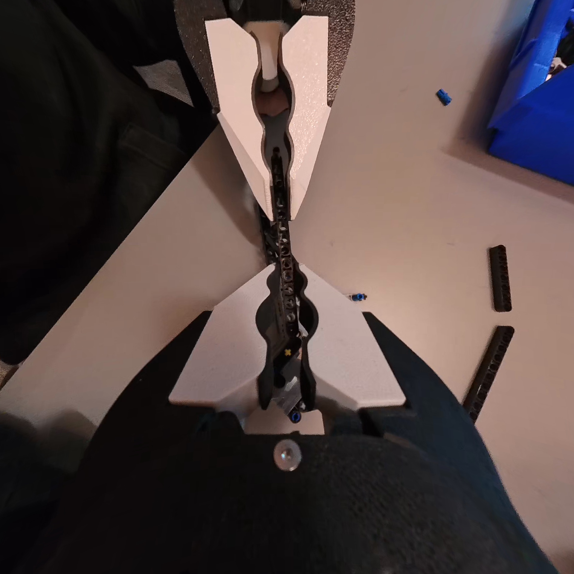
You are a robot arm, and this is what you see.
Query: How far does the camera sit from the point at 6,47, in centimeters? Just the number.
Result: 16.0
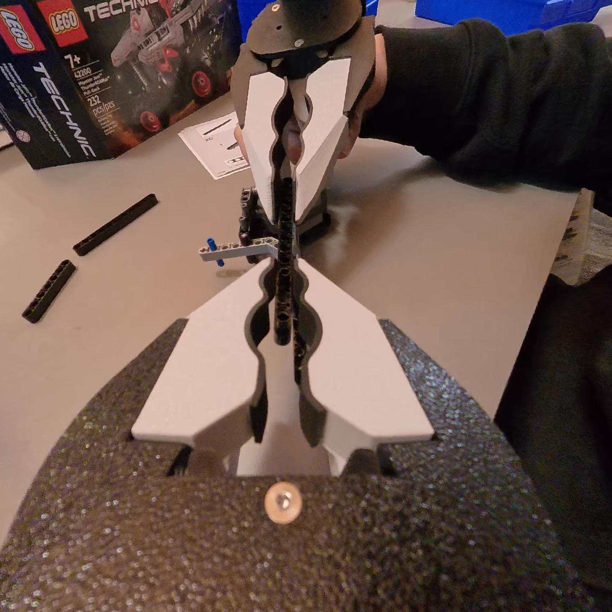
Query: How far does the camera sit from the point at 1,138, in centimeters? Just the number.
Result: 35.8
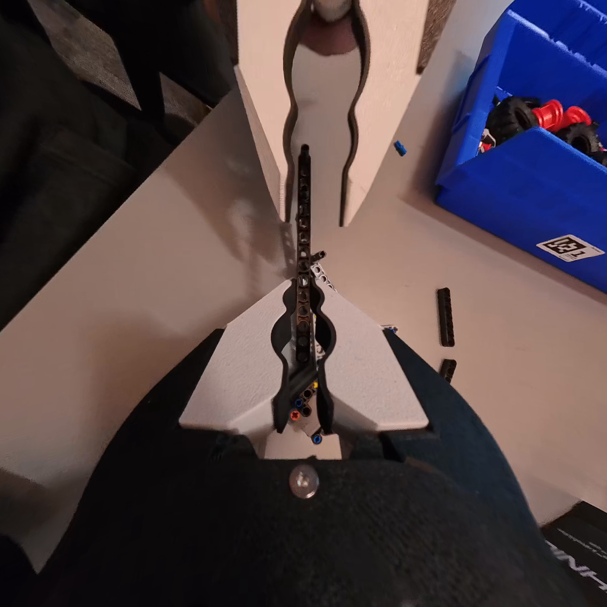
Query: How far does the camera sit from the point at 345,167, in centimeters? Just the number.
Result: 11.9
